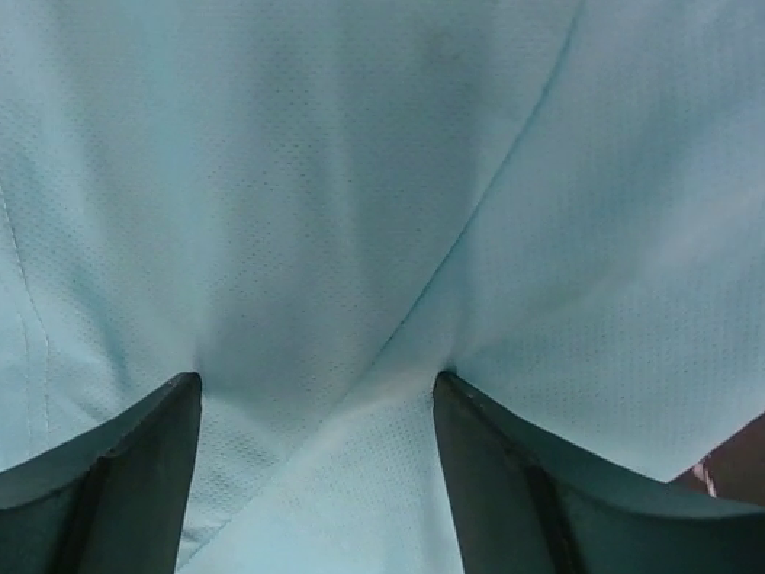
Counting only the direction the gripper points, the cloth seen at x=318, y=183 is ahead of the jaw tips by 2.4cm.
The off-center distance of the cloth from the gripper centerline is 0.1cm right.
